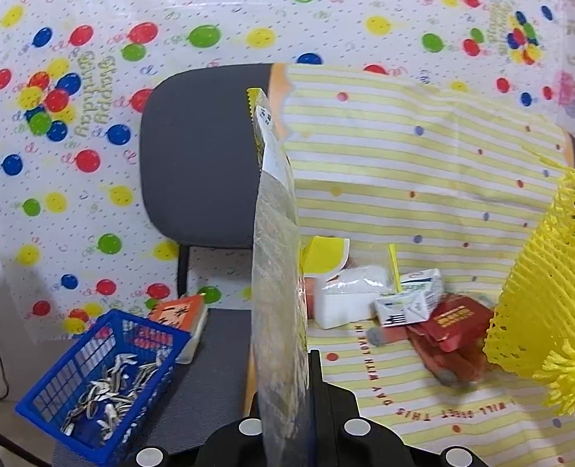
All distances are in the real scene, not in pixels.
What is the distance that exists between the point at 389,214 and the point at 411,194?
44 mm

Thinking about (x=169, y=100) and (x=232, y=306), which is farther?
(x=232, y=306)

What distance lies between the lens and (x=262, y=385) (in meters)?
0.069

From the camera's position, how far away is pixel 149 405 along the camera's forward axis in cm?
26.1

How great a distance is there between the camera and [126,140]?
19.99 inches

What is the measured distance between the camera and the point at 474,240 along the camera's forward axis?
480 mm

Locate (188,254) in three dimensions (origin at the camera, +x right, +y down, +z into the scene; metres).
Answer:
(-0.155, 0.031, 0.494)

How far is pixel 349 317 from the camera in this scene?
0.419m

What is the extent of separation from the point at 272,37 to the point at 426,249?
435mm

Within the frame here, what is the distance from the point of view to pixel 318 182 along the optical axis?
1.453ft

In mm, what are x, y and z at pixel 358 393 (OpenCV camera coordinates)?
(74, 166, 308)

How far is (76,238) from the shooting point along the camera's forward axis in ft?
1.806

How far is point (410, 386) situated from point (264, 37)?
1.836ft

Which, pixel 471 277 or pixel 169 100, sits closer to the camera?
pixel 169 100

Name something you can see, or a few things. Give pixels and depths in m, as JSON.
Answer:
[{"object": "white wrapper", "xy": [347, 292], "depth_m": 0.410}, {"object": "blue basket", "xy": [106, 381], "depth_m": 0.282}, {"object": "balloon-print sheet", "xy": [193, 26], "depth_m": 0.456}, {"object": "small milk carton", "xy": [408, 297], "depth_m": 0.383}]

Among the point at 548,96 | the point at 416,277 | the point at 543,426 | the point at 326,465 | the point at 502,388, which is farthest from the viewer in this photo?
the point at 548,96

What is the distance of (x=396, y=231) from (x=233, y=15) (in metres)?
0.447

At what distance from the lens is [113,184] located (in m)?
0.532
